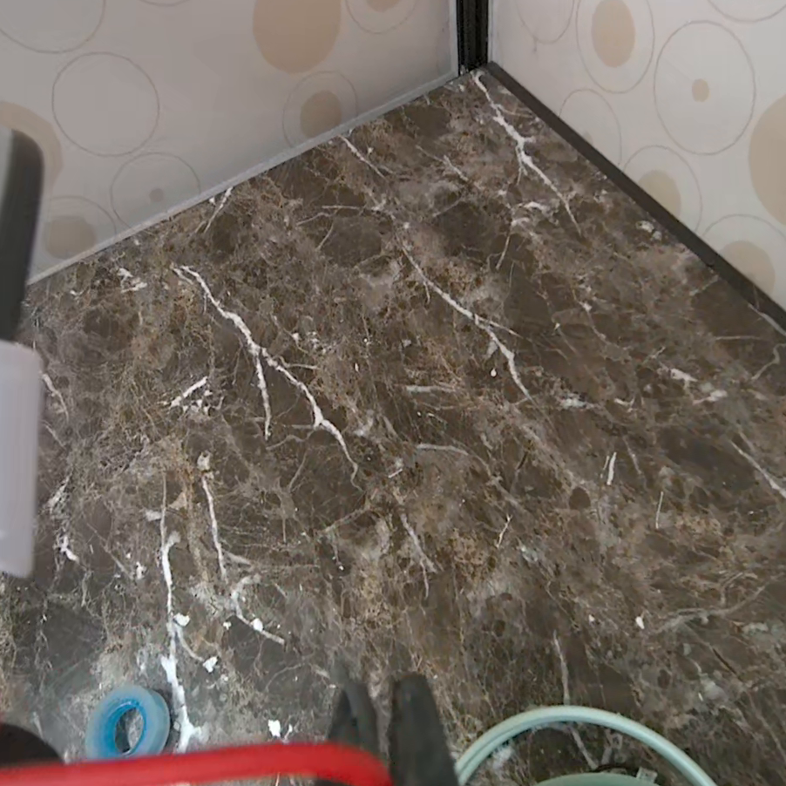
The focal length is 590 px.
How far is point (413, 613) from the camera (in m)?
0.413
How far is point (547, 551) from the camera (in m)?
0.422
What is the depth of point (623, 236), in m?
0.557
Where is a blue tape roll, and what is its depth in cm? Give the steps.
Pixel: (128, 700)
Edges: (89, 722), (170, 722)
Size in pixels = 170 - 89 = 81 px
Physical size ≈ 5.3 cm
Distance = focal length * physical size / size in pixels = 590 * 5.3 / 81 = 38.6 cm
